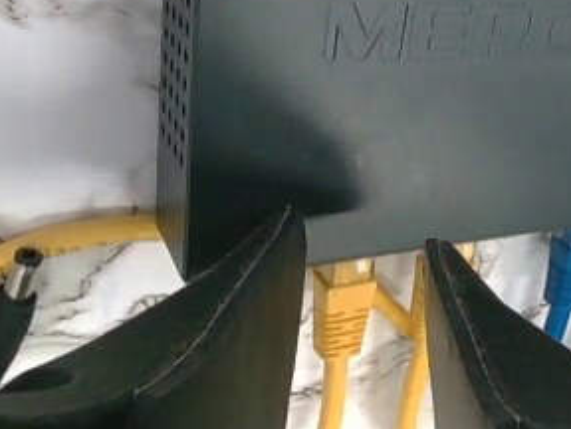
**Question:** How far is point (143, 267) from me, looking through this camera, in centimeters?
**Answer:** 18.4 cm

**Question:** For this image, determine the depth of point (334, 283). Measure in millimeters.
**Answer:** 181 mm

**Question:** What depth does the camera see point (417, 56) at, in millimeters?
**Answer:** 147 mm

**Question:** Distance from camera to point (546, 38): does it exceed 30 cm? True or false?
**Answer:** false

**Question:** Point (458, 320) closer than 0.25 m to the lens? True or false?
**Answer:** true

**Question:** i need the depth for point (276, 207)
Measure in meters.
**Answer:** 0.152 m

